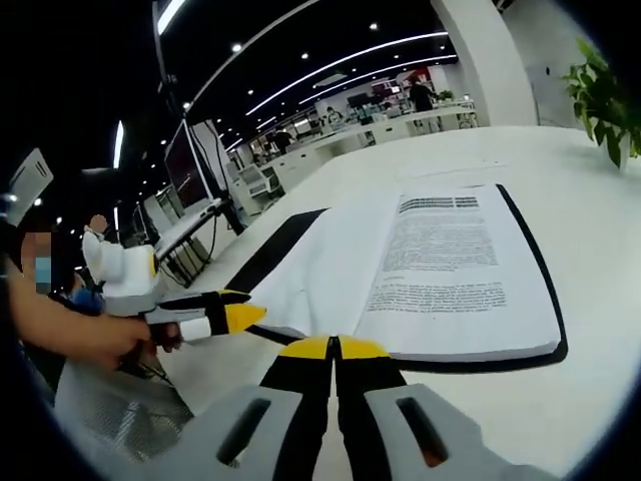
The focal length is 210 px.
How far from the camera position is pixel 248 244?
20.17 inches

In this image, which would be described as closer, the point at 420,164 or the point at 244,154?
the point at 420,164

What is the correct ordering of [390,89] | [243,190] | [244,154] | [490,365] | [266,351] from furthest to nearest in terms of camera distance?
[244,154]
[390,89]
[243,190]
[266,351]
[490,365]

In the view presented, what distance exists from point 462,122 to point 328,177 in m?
4.461

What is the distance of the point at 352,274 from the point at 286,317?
0.092 m

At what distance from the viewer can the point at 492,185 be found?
0.275 metres

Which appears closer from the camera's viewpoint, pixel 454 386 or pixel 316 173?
pixel 454 386

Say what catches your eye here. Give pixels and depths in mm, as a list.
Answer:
- printed page [451, 261]: 193 mm

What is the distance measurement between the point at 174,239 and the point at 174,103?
446 millimetres

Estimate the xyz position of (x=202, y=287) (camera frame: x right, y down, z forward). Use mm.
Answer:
(-294, 95, 424)

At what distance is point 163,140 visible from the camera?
3255 mm

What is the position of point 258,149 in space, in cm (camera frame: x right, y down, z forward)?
(-194.1, -266.1, 519.4)

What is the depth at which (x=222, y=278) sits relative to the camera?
41.2 centimetres

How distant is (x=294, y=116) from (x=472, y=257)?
6.313 meters

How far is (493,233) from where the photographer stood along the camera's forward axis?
19.0cm

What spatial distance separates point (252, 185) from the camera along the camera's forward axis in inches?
125.64

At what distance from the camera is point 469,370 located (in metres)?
0.111

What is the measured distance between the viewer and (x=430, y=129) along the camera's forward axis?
11.789ft
